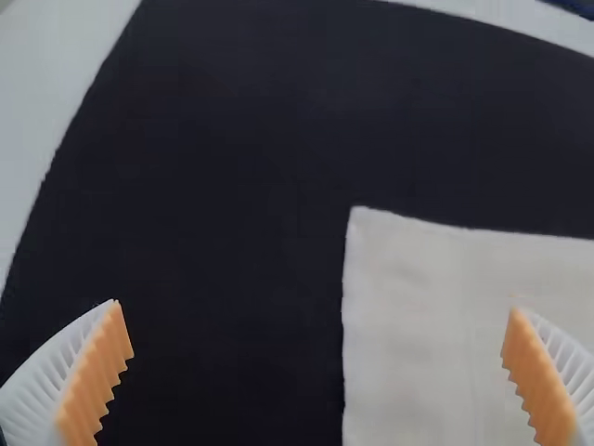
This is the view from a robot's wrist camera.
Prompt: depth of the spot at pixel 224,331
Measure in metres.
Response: 0.302

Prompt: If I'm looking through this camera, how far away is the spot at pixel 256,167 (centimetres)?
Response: 39.5

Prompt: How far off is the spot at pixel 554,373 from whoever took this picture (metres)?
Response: 0.098

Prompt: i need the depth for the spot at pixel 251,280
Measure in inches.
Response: 12.9

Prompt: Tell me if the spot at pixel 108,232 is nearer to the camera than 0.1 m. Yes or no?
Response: no

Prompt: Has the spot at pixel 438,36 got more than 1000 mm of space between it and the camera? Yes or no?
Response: no

